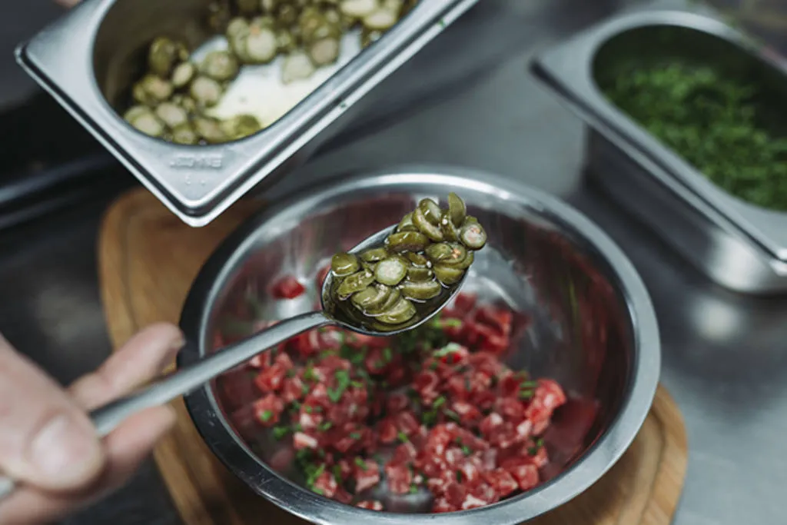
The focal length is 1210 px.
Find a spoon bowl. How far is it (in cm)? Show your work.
Pixel: (365, 323)
Edges: (320, 297), (450, 300)
Apparent size = sqrt((450 - 320)^2 + (300 - 297)^2) = 130 px
Physical size ≈ 5.7 cm
Distance from the camera = focal length * physical size / apparent size = 1210 * 5.7 / 130 = 53.1 cm
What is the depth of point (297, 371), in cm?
58.0
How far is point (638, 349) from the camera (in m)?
0.522
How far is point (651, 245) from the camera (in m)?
0.661
